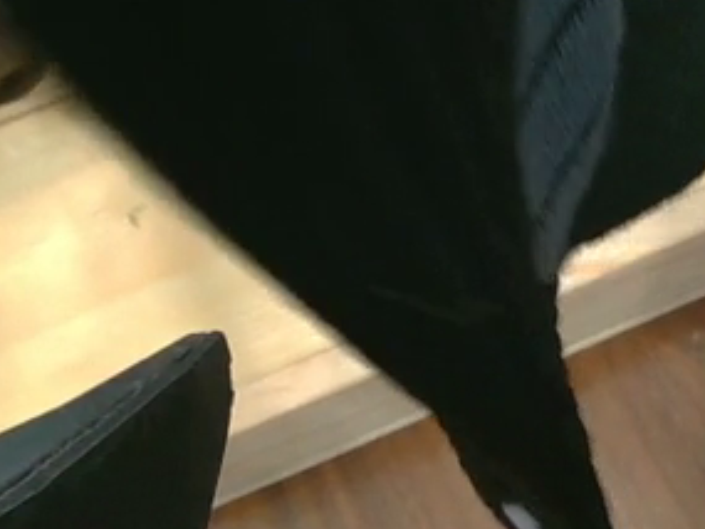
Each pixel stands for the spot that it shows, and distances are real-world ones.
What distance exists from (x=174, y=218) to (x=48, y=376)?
8.4 centimetres

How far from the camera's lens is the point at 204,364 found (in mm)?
139

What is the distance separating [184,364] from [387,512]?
0.244 meters

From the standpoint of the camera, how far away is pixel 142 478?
0.115 m

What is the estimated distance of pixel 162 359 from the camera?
134 mm

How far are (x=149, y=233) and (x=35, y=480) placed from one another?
0.354m

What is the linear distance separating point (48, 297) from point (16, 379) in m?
0.037

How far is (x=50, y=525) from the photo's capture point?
3.66 inches

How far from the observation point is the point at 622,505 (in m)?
0.338

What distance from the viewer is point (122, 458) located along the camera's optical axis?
0.109 metres

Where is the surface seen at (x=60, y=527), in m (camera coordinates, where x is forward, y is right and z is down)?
(0.095, -0.027, 0.024)

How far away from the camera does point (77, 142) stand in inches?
18.80

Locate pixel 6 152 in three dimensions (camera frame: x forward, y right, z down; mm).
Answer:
(485, -163, -54)

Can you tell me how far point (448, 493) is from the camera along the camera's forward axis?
14.08 inches

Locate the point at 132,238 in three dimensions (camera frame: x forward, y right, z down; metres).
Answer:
(0.441, -0.095, -0.012)

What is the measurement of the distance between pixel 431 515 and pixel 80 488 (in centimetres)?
27.1

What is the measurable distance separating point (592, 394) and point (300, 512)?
4.61 inches

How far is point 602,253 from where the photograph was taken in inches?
12.85
